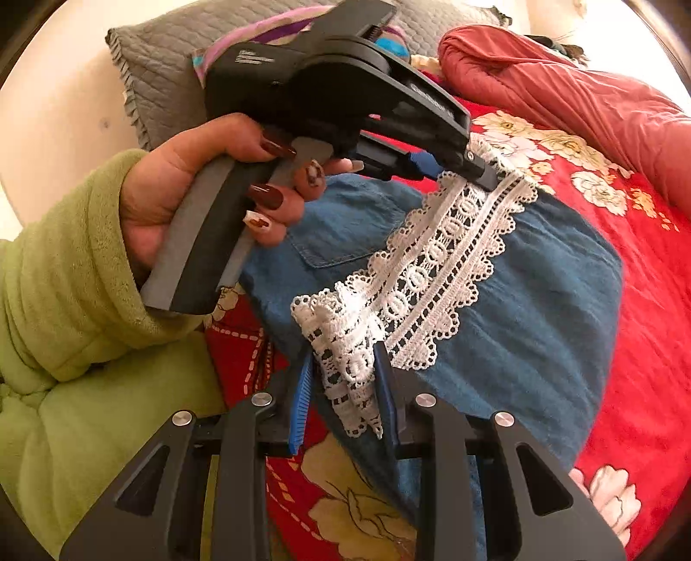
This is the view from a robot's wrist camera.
> Compared with the surface at (216,73), is the surface at (541,142) farther from the camera?
yes
> What depth does the camera see the surface at (203,219) at, in centimeters? Just the number.
10.1
> So how far away from us is the surface at (203,131) in this picture, in centimeters? Just the number.
8.5
> The surface at (543,433) or the surface at (501,121): which one is farther away from the camera?
surface at (501,121)
> What is the distance between the surface at (216,73) and the surface at (501,121), measured point to point, in centimeters? Just the number.
57.0
